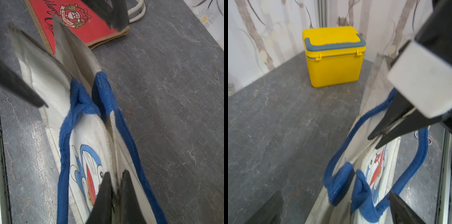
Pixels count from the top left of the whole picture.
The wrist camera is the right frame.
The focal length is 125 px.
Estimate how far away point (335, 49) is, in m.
0.39
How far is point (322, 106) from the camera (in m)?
0.42
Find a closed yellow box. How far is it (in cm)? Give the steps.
Pixel: (332, 56)
Endpoints: (306, 59), (366, 49)
Span in pixels = √((366 − 306)² + (59 − 49)²) = 61 px
Real span ≈ 19.4 cm
Depth = focal length × real span / span in pixels = 125 × 19.4 / 61 = 39.8 cm
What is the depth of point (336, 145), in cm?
35.0
